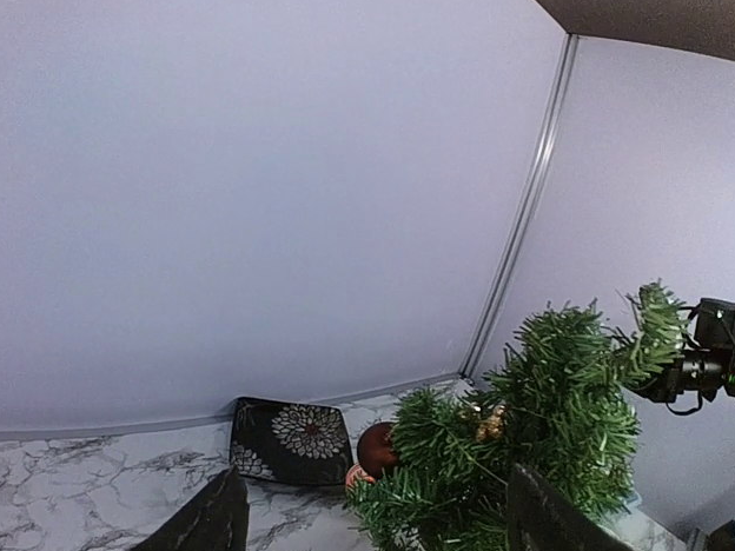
[request] Camera-to-tree @ column 542, row 431 range?
[reply] 0.218 m
[request] Tell me how far into the scene the point at column 524, row 106 sits, measured from the camera.
[reply] 0.805 m
[request] What's the distance to the point at column 113, row 447 from the camera position?
[reply] 0.477 m
[request] The point at column 394, row 330 — depth?
[reply] 0.832 m
[request] The point at column 467, row 404 is how far from the camera?
[reply] 0.242 m
